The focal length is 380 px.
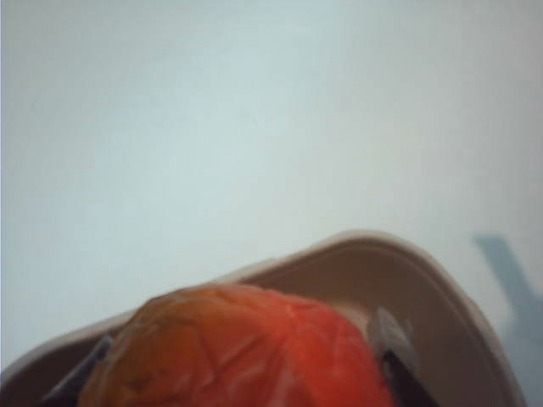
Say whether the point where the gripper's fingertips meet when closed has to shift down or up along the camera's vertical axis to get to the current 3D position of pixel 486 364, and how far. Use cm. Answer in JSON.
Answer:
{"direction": "down", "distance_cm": 2.6}

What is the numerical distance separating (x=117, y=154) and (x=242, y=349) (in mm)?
176

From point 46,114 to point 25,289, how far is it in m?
0.10

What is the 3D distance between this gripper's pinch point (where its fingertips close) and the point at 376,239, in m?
0.09

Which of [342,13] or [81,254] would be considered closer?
[81,254]

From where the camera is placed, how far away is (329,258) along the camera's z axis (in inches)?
6.45

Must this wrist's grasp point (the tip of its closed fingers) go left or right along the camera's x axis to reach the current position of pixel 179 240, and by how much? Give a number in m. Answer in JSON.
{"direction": "left", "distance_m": 0.042}

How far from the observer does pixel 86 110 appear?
0.737 feet

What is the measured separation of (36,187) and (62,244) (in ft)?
0.12

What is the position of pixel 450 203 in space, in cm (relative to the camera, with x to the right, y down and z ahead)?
(10.7, -0.1, 23.9)

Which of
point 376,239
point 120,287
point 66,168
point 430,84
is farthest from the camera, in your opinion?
point 430,84

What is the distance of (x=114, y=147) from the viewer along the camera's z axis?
8.53 inches

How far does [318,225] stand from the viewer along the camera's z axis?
217 mm

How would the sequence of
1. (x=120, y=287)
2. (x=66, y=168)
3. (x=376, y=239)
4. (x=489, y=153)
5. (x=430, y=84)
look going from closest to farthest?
(x=376, y=239)
(x=120, y=287)
(x=66, y=168)
(x=489, y=153)
(x=430, y=84)

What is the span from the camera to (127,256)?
192 mm

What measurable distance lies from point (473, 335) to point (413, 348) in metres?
0.03

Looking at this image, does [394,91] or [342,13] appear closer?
[394,91]

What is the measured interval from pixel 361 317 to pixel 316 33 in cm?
20.7

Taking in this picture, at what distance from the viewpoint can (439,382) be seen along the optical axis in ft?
0.56

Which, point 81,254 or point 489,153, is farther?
point 489,153

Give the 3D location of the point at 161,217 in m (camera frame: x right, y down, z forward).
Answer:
(-0.062, 0.007, 0.203)

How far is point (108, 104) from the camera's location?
0.23m

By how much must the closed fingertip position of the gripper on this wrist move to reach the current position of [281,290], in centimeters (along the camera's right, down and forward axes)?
(1.0, -0.1, 6.9)

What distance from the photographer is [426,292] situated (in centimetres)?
16.9

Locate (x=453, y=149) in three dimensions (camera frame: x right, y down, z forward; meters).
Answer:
(0.117, -0.037, 0.259)

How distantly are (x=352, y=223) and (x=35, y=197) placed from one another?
169 millimetres

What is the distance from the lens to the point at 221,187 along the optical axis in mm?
217
